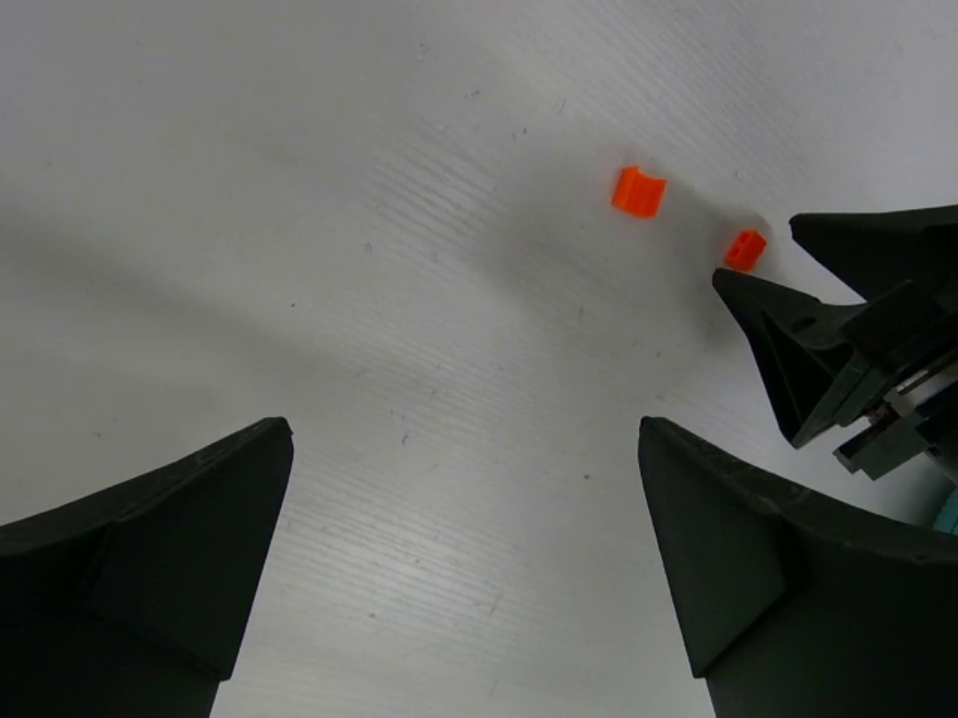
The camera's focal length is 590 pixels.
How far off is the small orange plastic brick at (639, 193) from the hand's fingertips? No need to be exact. Roughly 14 cm
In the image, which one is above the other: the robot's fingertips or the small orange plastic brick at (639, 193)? The small orange plastic brick at (639, 193)
